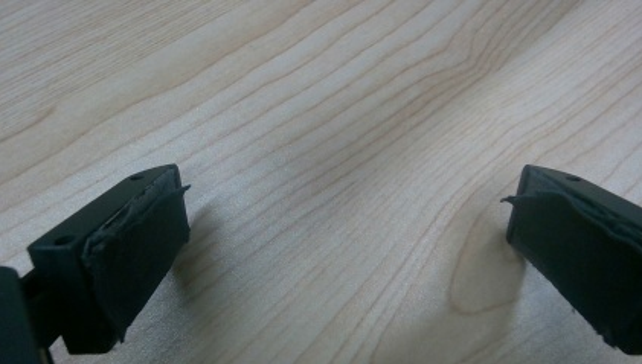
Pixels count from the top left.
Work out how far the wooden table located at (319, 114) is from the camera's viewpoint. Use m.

0.112 metres

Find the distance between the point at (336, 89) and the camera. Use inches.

4.6 inches

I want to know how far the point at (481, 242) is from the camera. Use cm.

9.7 centimetres

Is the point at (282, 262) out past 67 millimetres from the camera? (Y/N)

Y

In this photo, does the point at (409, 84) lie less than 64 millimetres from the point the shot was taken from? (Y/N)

N

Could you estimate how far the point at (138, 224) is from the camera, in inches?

2.6 inches

